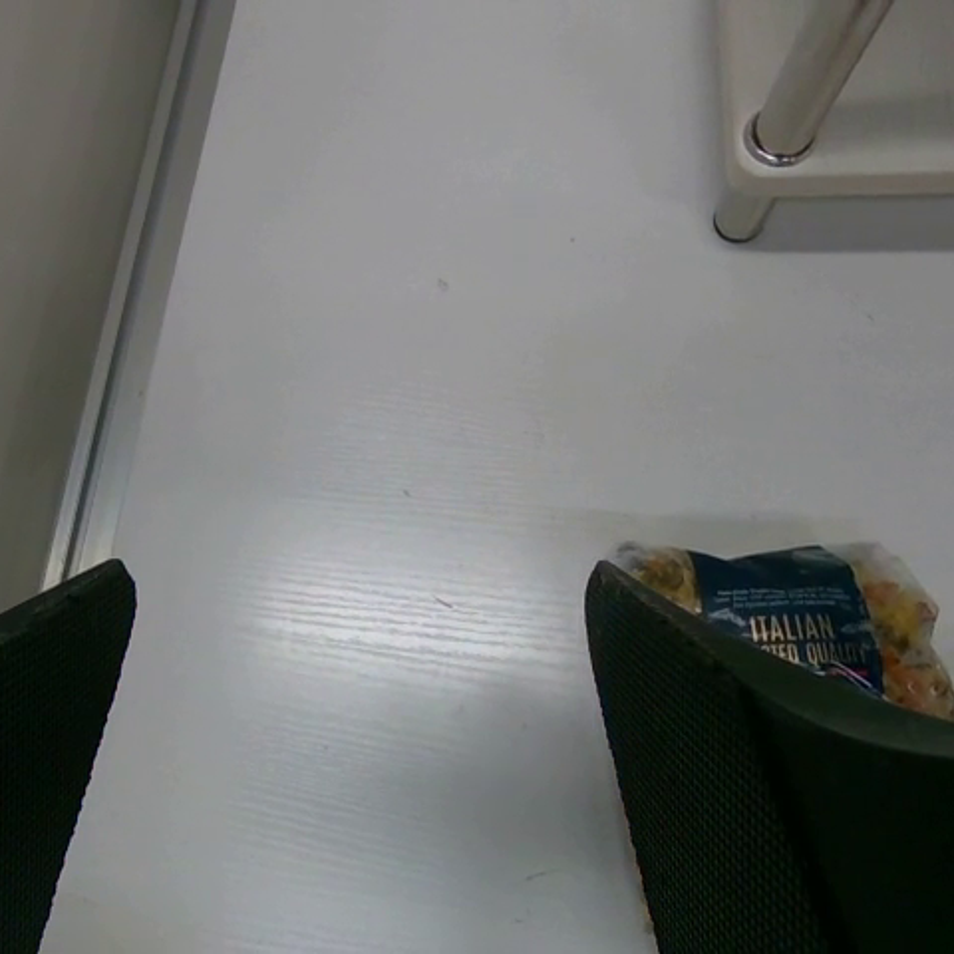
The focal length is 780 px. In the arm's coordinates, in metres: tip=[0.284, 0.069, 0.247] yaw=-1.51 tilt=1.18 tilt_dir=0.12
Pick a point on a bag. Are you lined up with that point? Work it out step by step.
Bag: at (843, 611)
Going straight down, the gripper lands at: (435, 660)
Gap right in the picture ≈ 0.160 m
Gap up in the picture ≈ 0.014 m
Picture right, in the arm's axes = (cos(yaw), sin(yaw)) = (cos(-1.51), sin(-1.51)) = (0.061, -0.998)
Picture up, in the arm's axes = (-sin(yaw), cos(yaw)) = (0.998, 0.061)
Move = gap right × picture right + gap up × picture up = 0.160 × (0.061, -0.998) + 0.014 × (0.998, 0.061) = (0.024, -0.159) m
Target = tip + move = (0.284, 0.069) + (0.024, -0.159) = (0.308, -0.090) m
Length of the move = √(0.024² + (-0.159)²) = 0.161 m
Lined up (within 0.02 m)? 0.161 ≥ 0.02, so no
